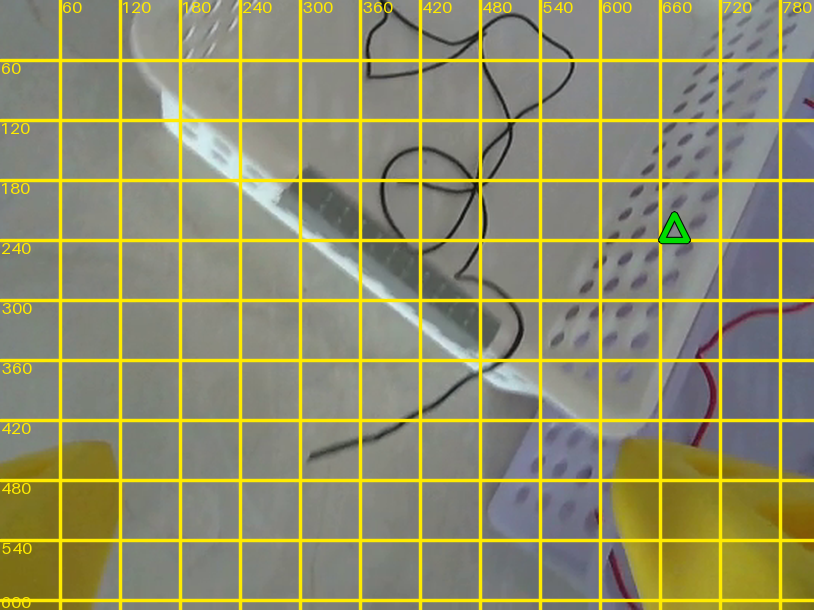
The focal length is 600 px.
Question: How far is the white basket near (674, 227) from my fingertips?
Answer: Roughly 212mm.

